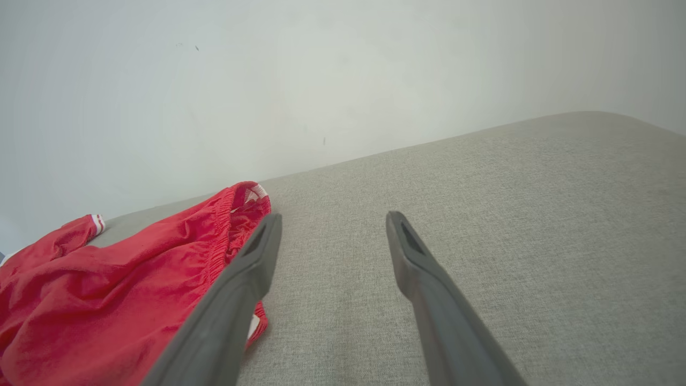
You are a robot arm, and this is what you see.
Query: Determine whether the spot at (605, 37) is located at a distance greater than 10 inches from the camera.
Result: yes
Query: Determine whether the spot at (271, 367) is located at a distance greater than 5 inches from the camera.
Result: yes
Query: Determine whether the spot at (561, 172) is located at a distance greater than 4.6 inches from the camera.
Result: yes
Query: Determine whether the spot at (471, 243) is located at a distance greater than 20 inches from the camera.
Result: no
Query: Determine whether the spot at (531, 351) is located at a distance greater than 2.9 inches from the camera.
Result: yes
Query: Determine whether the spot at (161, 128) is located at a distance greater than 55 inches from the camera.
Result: no
